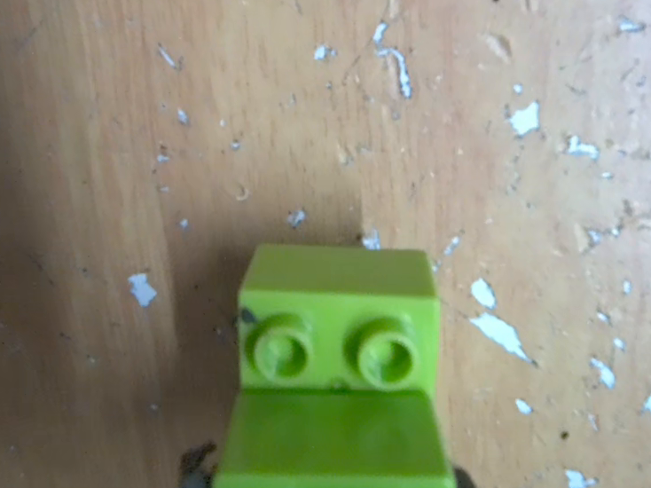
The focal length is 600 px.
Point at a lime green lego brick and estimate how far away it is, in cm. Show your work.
Position in the image: (334, 306)
Edge pixels: (240, 315), (439, 324)
Span in the image = √((439 − 240)² + (324 − 315)²) = 199 px
Actual span ≈ 3.0 cm
Depth = focal length × actual span / span in the image = 600 × 3.0 / 199 = 9.0 cm
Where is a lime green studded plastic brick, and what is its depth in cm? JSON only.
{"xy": [334, 480], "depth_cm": 7.3}
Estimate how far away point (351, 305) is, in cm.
8.9
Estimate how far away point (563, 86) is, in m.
0.120
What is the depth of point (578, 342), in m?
0.133
